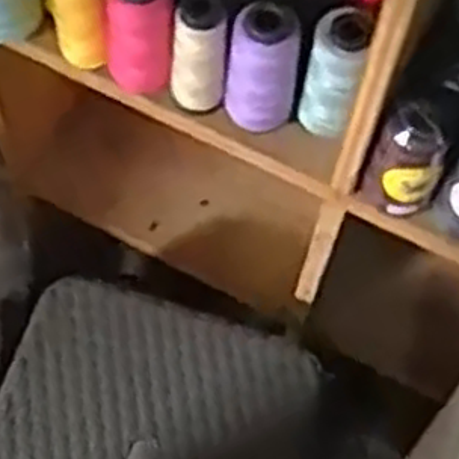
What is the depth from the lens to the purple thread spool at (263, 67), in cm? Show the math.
Edge pixels: (270, 1), (255, 134)
Real size across the view ~ 9.7 cm
Size in pixels = sqrt((270 - 255)**2 + (134 - 1)**2) = 134 px
Focal length ~ 990 px
Depth = focal length * real size / size in pixels = 990 * 9.7 / 134 = 71.7 cm
